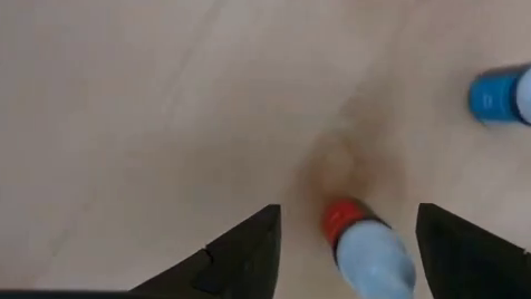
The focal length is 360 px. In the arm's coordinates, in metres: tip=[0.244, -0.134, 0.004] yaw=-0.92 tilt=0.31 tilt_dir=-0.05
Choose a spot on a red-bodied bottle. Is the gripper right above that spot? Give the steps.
Red-bodied bottle: at (366, 253)
Going straight down, the gripper lands at: (339, 220)
Error right in the picture ≈ 0.002 m
Error up in the picture ≈ -0.003 m
Picture right, in the arm's axes = (cos(yaw), sin(yaw)) = (cos(-0.92), sin(-0.92)) = (0.606, -0.796)
Picture up, in the arm's axes = (-sin(yaw), cos(yaw)) = (0.796, 0.606)
Move = error right * picture right + error up * picture up = 0.002 * (0.606, -0.796) + (-0.003) * (0.796, 0.606) = (-0.001, -0.003) m
Target = tip + move = (0.244, -0.134) + (-0.001, -0.003) = (0.243, -0.137) m
Distance to move = sqrt((-0.001)^2 + (-0.003)^2) = 0.003 m
Lined up (within 0.02 m)? 0.003 < 0.02, so yes
